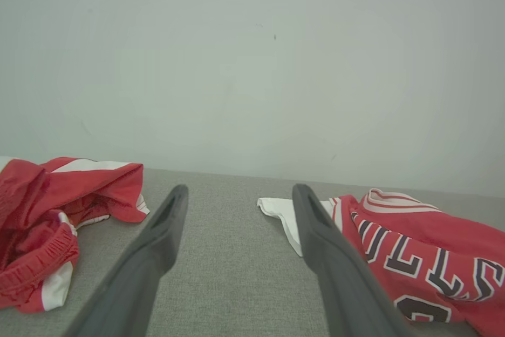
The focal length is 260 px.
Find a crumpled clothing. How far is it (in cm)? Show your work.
Pixel: (11, 229)
Edge pixels: (24, 160), (24, 312)
Size in the image = 312 − 160 = 152 px
Actual size ≈ 12.9 cm
Depth = focal length × actual size ÷ size in the image = 260 × 12.9 ÷ 152 = 22.1 cm
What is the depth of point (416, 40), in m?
0.52
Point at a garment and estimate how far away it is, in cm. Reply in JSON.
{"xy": [436, 255], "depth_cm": 21.8}
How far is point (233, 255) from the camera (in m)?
0.28
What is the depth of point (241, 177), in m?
0.46
